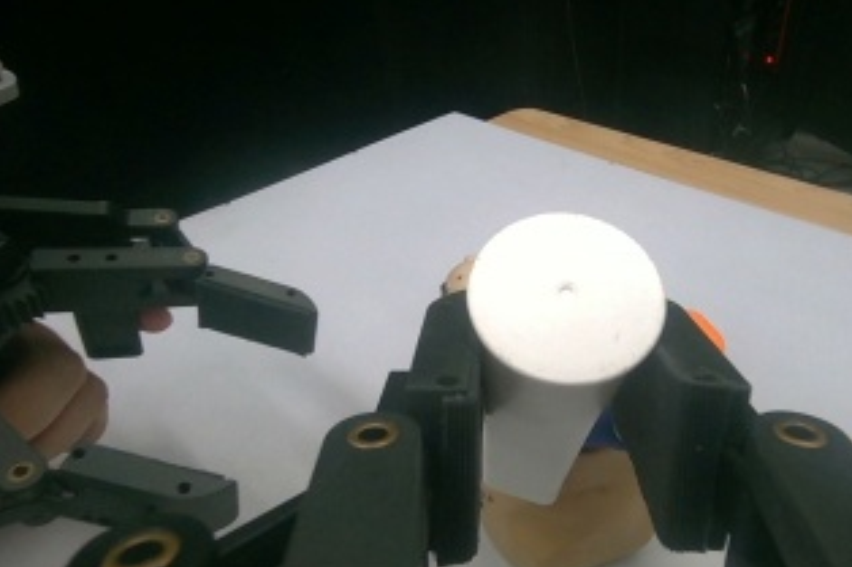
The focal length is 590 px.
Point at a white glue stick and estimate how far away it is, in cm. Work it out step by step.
Position in the image: (568, 302)
Edge pixels: (468, 304), (610, 395)
Apparent span = √((610 - 468)² + (395 - 304)²) = 169 px
Physical span ≈ 2.3 cm
Distance = focal length × physical span / apparent span = 590 × 2.3 / 169 = 8.0 cm
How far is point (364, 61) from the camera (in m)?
1.20
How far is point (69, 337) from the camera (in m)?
0.35
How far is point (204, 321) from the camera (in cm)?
20.5
